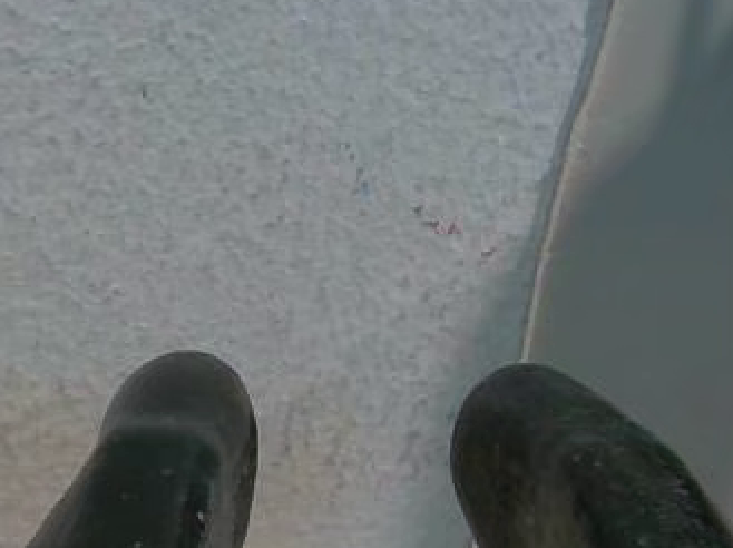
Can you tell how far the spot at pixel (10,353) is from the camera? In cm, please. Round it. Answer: roughly 14 cm
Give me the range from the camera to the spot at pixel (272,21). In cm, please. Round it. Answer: roughly 14 cm
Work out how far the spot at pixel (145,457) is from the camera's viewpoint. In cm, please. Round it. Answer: roughly 7 cm
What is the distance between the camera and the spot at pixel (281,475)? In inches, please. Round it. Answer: roughly 6 in
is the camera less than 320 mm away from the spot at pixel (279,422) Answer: yes
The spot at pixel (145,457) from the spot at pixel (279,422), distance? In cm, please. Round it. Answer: roughly 9 cm
